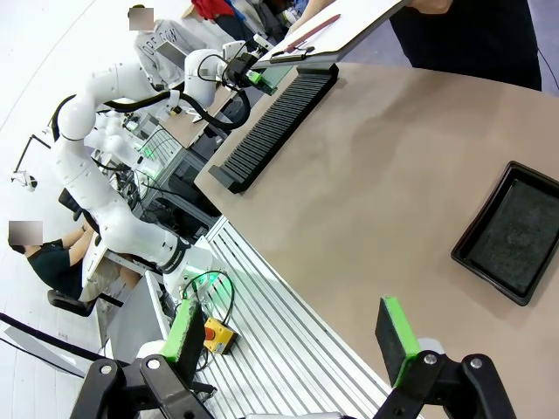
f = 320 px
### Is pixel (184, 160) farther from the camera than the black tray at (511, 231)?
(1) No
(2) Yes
(2) Yes

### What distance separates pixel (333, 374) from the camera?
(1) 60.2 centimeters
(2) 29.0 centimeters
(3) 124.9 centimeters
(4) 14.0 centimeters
(1) 60.2 centimeters

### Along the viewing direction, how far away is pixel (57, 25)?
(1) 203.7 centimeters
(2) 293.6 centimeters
(2) 293.6 centimeters

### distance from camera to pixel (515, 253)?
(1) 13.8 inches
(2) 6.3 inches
(1) 13.8 inches

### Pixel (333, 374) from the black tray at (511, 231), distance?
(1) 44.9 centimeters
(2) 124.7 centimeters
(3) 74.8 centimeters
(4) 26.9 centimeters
(1) 44.9 centimeters

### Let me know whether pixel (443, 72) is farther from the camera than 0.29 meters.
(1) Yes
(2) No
(1) Yes

